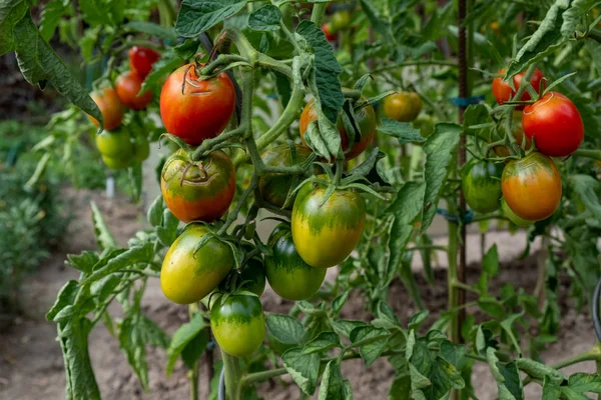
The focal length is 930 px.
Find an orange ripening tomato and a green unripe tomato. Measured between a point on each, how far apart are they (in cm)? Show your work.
Orange ripening tomato: pixel (532, 186), depth ≈ 83.4 cm
Green unripe tomato: pixel (290, 268), depth ≈ 77.7 cm
Difference across the image ≈ 22.7 cm
Depth difference = 83.4 - 77.7 = 5.7 cm
Straight-line distance = √(difference across the image² + depth difference²) = √(22.7² + 5.7²) = 23.4 cm
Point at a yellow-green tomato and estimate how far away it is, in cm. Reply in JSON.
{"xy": [327, 224], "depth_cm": 71.8}
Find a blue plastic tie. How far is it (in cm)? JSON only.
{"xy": [467, 100], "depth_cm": 114.0}
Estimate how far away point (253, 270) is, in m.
0.808
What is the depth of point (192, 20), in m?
0.709
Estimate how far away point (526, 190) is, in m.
0.839
